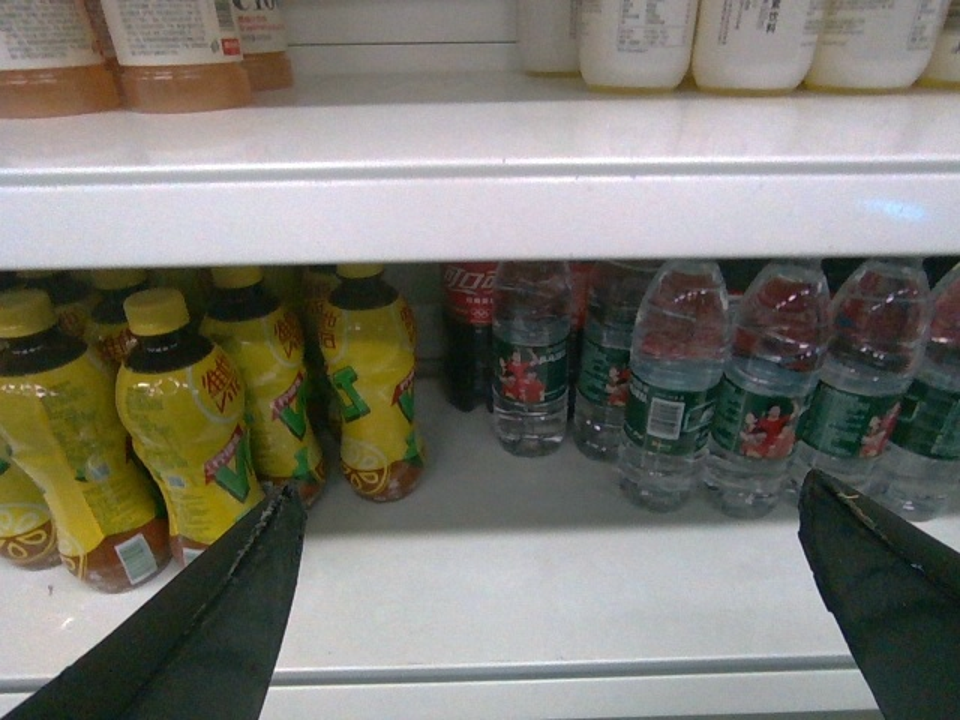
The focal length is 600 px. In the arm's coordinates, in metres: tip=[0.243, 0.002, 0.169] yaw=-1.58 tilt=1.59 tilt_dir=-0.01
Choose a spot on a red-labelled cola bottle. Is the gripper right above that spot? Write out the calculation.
Red-labelled cola bottle: at (470, 335)
Going straight down, the gripper lands: below the picture
Error right in the picture ≈ -0.028 m
Error up in the picture ≈ 0.402 m
Picture right, in the arm's axes = (cos(yaw), sin(yaw)) = (cos(-1.58), sin(-1.58)) = (-0.009, -1.000)
Picture up, in the arm's axes = (-sin(yaw), cos(yaw)) = (1.000, -0.009)
Move = error right × picture right + error up × picture up = -0.028 × (-0.009, -1.000) + 0.402 × (1.000, -0.009) = (0.402, 0.024) m
Target = tip + move = (0.243, 0.002) + (0.402, 0.024) = (0.645, 0.026) m
Distance to move = √(0.402² + 0.024²) = 0.403 m
Lined up (within 0.02 m)? 0.403 ≥ 0.02, so no
